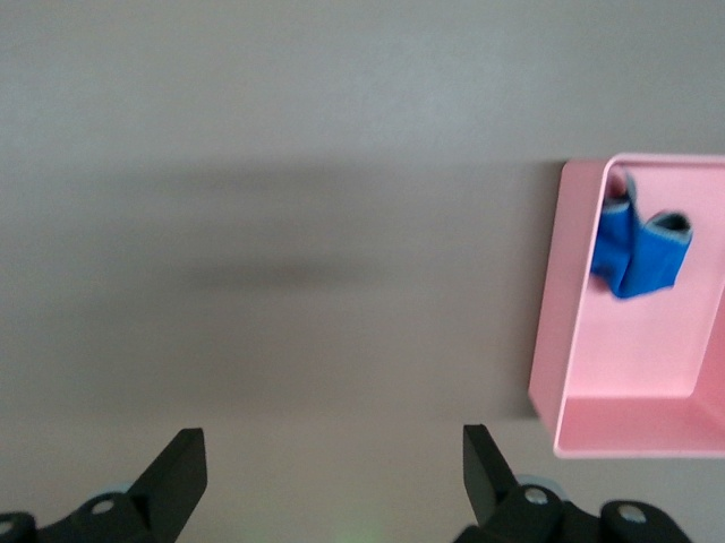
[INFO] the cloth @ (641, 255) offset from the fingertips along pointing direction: 0.288 m
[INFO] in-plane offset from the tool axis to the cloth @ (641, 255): 0.298 m to the right, 0.045 m up
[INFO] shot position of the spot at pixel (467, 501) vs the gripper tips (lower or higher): lower
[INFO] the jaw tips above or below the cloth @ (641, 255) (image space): below
